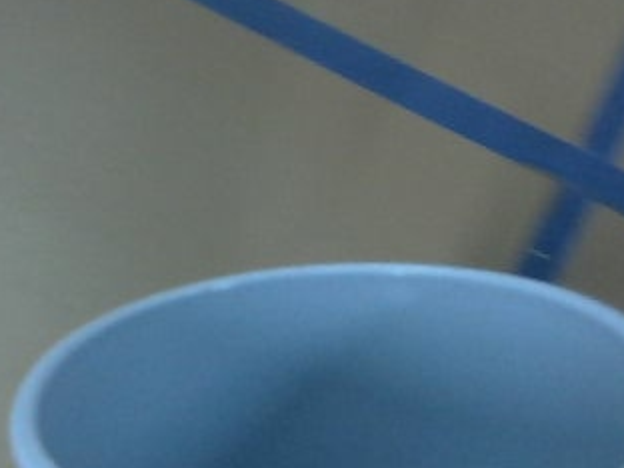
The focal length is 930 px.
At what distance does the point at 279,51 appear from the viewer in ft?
0.763

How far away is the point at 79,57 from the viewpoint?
233 mm

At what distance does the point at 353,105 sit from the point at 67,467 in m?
0.124

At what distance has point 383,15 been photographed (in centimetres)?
23.3

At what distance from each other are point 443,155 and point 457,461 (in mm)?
96

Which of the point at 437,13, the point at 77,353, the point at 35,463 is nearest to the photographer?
the point at 35,463

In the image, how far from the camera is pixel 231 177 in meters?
0.234

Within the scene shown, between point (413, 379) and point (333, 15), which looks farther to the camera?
point (333, 15)

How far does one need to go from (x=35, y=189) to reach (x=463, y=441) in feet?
0.429

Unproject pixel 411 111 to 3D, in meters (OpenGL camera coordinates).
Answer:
(0.025, 0.031, -0.233)

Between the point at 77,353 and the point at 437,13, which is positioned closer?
the point at 77,353

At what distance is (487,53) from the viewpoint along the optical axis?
0.764 ft

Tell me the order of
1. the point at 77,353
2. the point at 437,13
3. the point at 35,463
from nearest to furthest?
the point at 35,463 < the point at 77,353 < the point at 437,13

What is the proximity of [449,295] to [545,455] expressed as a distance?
3.1 cm

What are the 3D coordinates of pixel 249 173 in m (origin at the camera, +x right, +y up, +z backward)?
(-0.016, 0.015, -0.234)

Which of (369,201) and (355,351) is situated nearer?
(355,351)

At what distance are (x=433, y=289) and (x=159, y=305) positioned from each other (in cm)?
4.6

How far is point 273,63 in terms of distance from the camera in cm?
23.3

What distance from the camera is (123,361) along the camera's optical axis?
15.0 centimetres

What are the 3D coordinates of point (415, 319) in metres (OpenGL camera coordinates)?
(0.017, -0.014, -0.155)

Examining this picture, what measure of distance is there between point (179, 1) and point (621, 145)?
11.6 cm

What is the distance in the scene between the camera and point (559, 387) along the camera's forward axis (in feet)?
0.501

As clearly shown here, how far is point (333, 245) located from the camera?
0.234m
